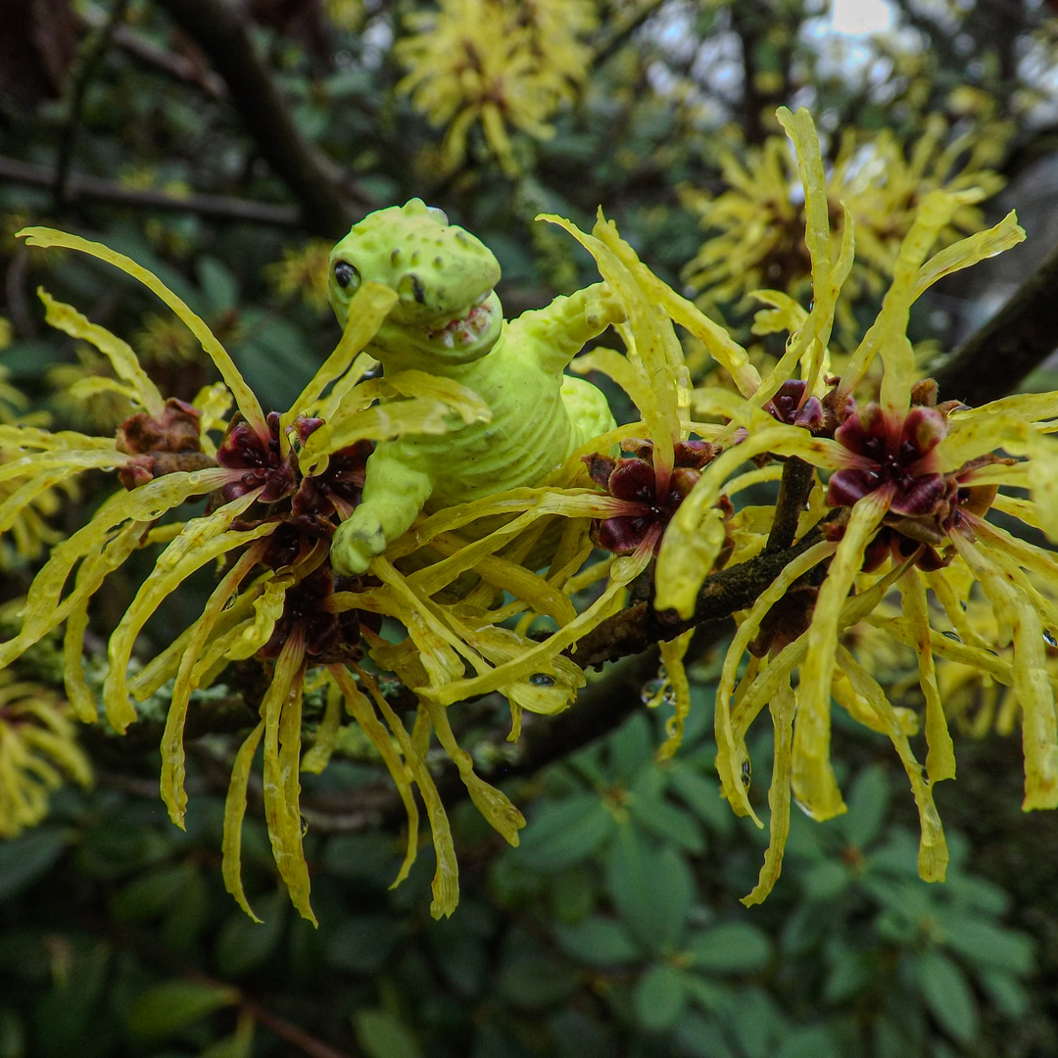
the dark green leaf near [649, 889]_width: 2.5 centimetres.
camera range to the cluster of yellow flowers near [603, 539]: 12.8 centimetres.
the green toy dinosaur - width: 2.9 centimetres.
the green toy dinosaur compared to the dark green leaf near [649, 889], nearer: The green toy dinosaur.
